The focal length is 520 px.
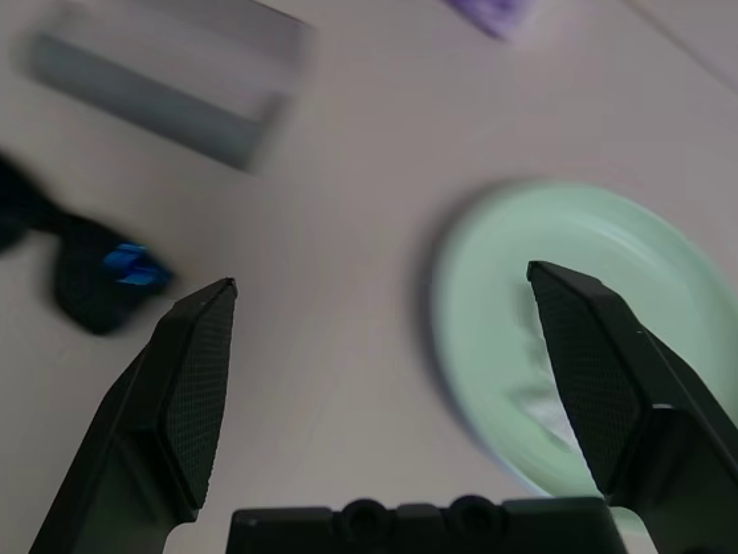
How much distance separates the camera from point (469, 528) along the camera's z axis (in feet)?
0.211

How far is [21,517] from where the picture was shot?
227 millimetres

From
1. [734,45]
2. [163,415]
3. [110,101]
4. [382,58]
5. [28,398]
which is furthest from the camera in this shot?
[734,45]

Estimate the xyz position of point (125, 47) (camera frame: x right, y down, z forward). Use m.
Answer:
(-0.159, -0.150, 0.327)

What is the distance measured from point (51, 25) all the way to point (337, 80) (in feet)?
0.624

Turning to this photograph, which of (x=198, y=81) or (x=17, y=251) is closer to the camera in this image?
(x=17, y=251)

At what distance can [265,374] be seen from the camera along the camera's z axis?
27.4 cm

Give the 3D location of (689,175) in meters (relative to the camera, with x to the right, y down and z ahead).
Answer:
(0.233, -0.074, 0.389)

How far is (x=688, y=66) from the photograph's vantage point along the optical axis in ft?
1.410

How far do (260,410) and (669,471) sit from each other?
213 millimetres

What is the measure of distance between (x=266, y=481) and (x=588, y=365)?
7.78 inches

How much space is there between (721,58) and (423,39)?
0.257 meters

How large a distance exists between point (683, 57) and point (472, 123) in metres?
0.209

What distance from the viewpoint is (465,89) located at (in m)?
0.376

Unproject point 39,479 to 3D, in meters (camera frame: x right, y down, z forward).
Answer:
(-0.152, 0.094, 0.234)

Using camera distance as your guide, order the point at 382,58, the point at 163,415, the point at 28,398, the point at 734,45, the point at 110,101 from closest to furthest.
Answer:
the point at 163,415 < the point at 28,398 < the point at 110,101 < the point at 382,58 < the point at 734,45

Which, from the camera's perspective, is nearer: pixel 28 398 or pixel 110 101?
pixel 28 398

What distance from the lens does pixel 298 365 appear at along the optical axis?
280 millimetres

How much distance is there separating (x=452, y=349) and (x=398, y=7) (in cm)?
26.5

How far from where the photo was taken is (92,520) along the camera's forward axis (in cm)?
6.6

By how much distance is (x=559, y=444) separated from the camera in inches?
11.40

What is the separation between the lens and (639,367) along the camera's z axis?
88mm
